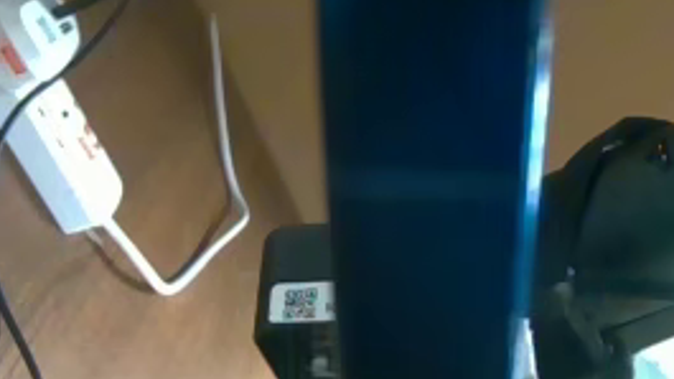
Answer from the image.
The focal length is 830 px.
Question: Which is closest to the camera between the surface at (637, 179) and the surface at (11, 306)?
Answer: surface at (637, 179)

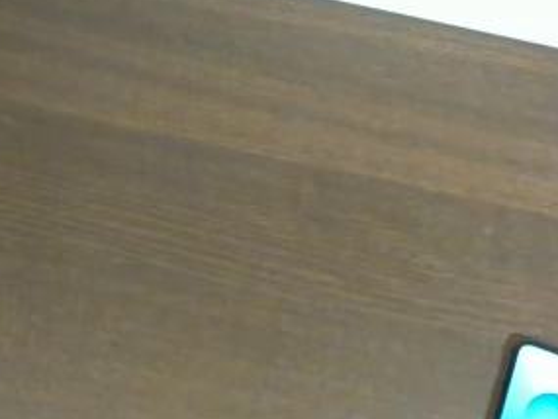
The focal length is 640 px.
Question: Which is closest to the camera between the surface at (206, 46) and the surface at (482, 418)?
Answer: surface at (482, 418)

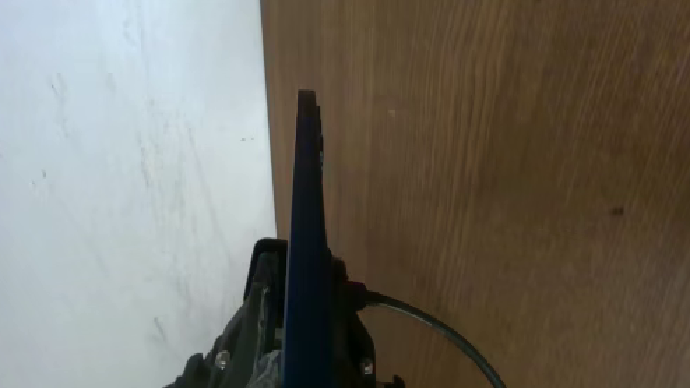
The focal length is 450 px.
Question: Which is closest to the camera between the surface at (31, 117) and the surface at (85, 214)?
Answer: surface at (31, 117)

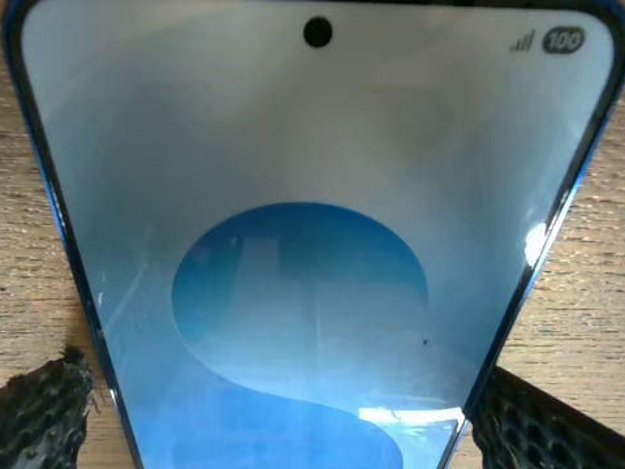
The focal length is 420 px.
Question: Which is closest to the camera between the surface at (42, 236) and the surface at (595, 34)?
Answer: surface at (595, 34)

